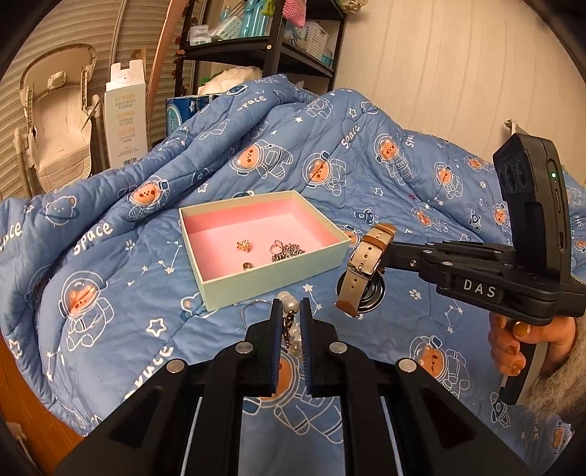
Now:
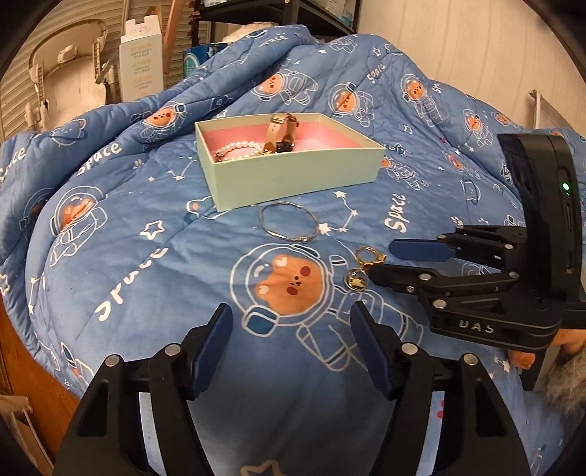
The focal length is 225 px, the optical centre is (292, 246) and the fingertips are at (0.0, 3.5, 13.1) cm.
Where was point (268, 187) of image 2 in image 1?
[247, 290]
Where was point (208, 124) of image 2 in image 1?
[190, 209]
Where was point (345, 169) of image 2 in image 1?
[312, 265]
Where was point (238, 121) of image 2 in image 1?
[218, 206]
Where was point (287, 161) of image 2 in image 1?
[263, 271]
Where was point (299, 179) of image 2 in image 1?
[272, 280]
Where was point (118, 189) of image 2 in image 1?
[116, 277]
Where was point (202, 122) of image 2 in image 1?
[185, 205]
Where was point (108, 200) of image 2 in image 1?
[110, 290]
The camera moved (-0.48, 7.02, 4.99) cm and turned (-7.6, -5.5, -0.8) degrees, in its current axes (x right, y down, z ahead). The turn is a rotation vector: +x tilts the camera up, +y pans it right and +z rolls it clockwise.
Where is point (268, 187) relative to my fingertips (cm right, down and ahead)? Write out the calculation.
Match in image 1: (247, 290)
Lens distortion: small
Without the rotation = (247, 290) rotated by (7.6, 5.5, 0.8) degrees = (269, 259)
Shift in y = 259 - 187 = 72 px
Pixels from centre = 259 - 246 = 13 px
Depth = (focal length * move down - pixels from centre * move ahead) / shift = (225 * 7.02 - 13 * 4.99) / 72 = (1579.5 - 64.87) / 72 = 1514.63 / 72 = 21.0 cm
Right of the camera ≈ -2.3 cm
Down from the camera ≈ -5.7 cm
From the fingertips = (right, down, depth) - fingertips = (-2.3, -5.7, 21.0) - (0.0, 3.5, 13.1) = (-2.3, -9.2, 7.9) cm
Would closing now pinch that exact spot? no
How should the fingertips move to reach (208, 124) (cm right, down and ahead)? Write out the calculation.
Match in image 1: (190, 209)
Lens distortion: too large to triangulate
Depth ≈ 25.6 cm
Right of the camera ≈ -11.4 cm
Down from the camera ≈ -16.5 cm
From the fingertips = (right, down, depth) - fingertips = (-11.4, -16.5, 25.6) - (0.0, 3.5, 13.1) = (-11.4, -20.0, 12.5) cm
Would closing now pinch that exact spot? no
